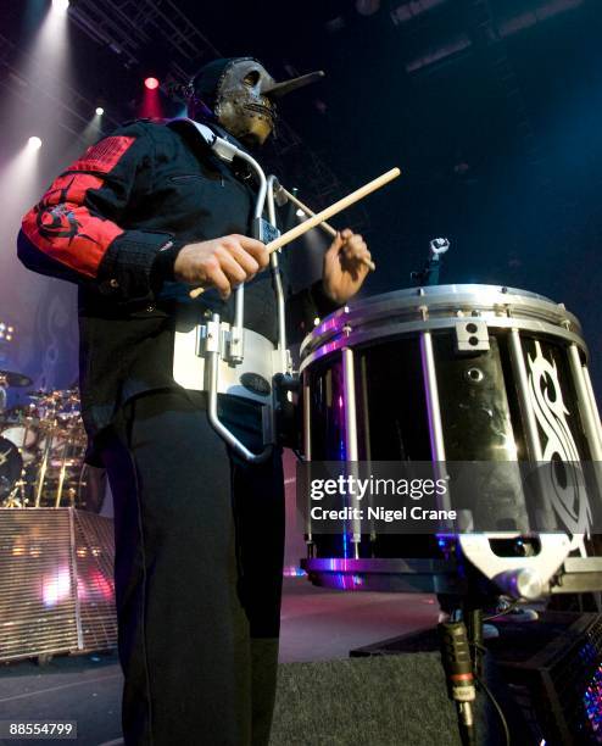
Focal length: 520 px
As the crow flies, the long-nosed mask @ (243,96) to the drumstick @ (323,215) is 46.5 centimetres.
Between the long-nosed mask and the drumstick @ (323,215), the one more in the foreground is the drumstick.
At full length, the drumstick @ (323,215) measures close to 43.3 centimetres.
